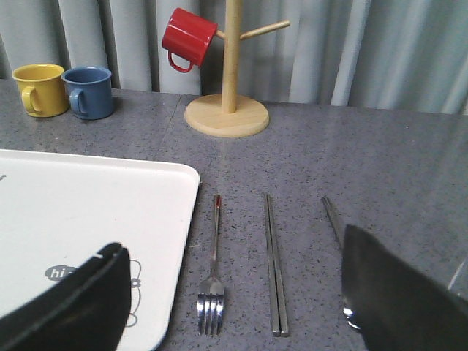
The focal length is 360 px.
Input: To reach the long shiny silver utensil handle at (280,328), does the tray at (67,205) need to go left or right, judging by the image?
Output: Right.
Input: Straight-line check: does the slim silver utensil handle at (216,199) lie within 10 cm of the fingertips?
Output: No.
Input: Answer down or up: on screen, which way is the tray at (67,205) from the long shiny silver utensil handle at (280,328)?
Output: Up.
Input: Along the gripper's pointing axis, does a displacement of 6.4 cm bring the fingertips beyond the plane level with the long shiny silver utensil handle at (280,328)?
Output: No.
